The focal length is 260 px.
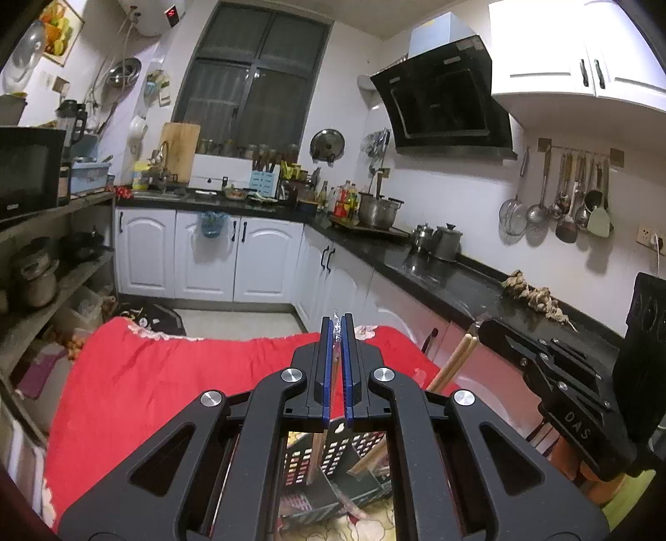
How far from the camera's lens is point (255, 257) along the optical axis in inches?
62.92

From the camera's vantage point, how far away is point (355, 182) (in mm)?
2191

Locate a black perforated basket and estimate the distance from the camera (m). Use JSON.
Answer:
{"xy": [333, 457], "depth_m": 0.249}

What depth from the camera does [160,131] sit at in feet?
4.831

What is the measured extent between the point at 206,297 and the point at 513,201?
1.830 meters

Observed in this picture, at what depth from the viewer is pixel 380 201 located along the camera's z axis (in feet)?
4.419

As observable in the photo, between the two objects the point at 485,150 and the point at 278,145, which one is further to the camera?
the point at 278,145

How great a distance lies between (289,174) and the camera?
1.953m

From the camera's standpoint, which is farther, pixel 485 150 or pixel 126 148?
pixel 126 148

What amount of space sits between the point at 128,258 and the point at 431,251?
177.2 cm

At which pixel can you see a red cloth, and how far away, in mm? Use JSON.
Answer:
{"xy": [166, 374], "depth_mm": 369}

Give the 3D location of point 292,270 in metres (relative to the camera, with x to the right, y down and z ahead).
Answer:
(-0.270, 0.036, 1.731)

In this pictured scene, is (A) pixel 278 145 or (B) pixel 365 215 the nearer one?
(B) pixel 365 215

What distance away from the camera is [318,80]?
6.025 ft

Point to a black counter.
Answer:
(458, 283)

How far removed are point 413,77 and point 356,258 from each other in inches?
41.28

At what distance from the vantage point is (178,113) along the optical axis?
5.116 ft

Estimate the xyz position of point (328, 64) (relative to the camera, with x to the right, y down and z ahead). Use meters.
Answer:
(-0.040, -1.811, 1.802)

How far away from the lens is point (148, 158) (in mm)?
1489

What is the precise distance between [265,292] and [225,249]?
16.36 inches
